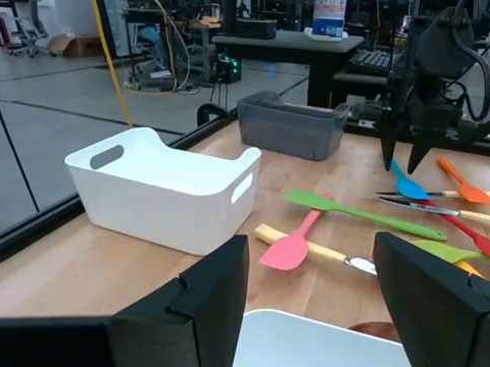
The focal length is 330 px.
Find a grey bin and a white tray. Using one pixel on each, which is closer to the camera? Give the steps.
Grey bin: pixel (299, 132), depth: about 56.4 cm
White tray: pixel (286, 341), depth: about 19.3 cm
Compare the depths: 19.3 < 56.4
Answer: white tray
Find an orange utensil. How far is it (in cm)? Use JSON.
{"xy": [472, 193], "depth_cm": 47.1}
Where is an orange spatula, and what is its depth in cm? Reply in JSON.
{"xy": [286, 254], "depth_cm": 31.5}
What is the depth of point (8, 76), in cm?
395.3
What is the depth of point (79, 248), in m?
0.34
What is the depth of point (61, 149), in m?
2.38
